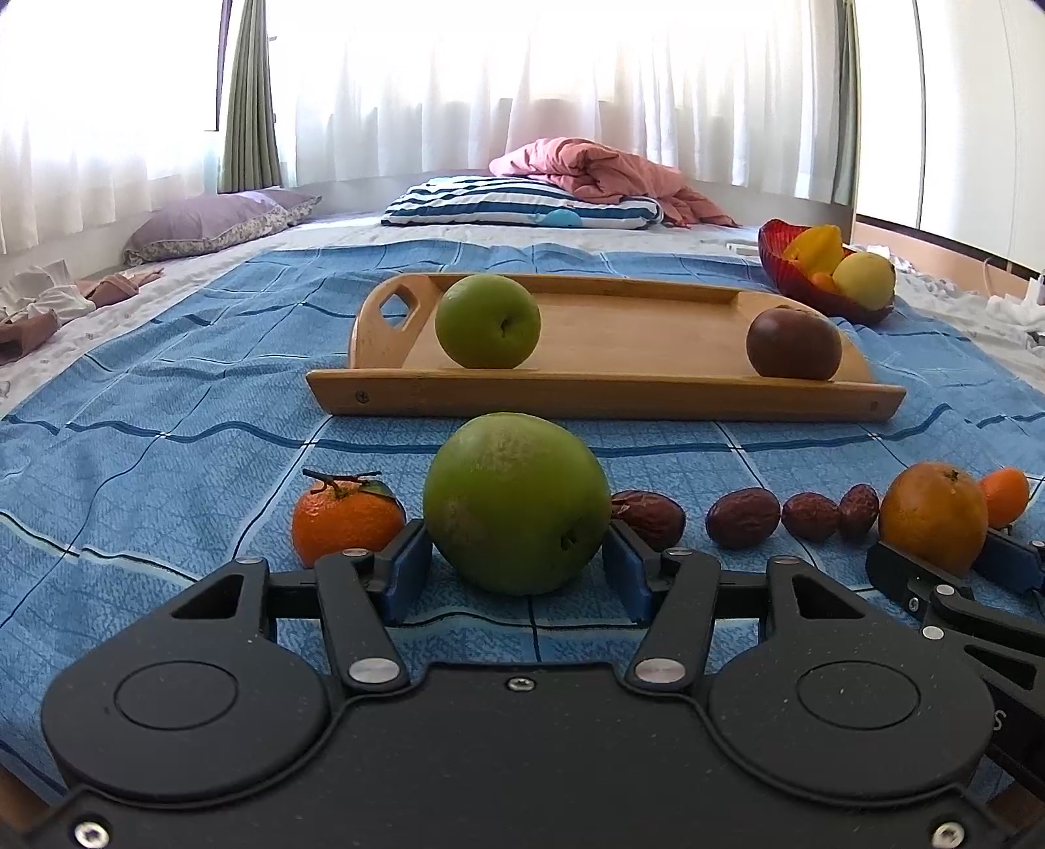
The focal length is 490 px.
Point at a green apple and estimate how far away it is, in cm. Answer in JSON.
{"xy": [487, 322], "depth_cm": 26.0}
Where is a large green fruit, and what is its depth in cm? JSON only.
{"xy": [516, 503], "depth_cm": 12.5}
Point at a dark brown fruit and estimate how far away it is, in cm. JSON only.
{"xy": [794, 342], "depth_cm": 25.8}
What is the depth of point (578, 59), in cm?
135.6
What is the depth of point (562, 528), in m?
0.128
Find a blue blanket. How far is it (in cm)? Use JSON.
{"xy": [163, 458], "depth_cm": 20.4}
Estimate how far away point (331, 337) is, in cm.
35.6
